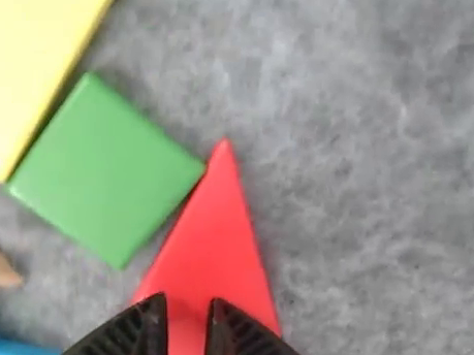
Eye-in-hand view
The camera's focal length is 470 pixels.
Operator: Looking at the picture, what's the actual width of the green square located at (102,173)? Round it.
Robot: 4 cm
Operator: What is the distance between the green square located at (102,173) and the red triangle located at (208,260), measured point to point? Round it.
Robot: 4 cm
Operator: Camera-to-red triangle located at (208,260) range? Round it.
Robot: 13 cm
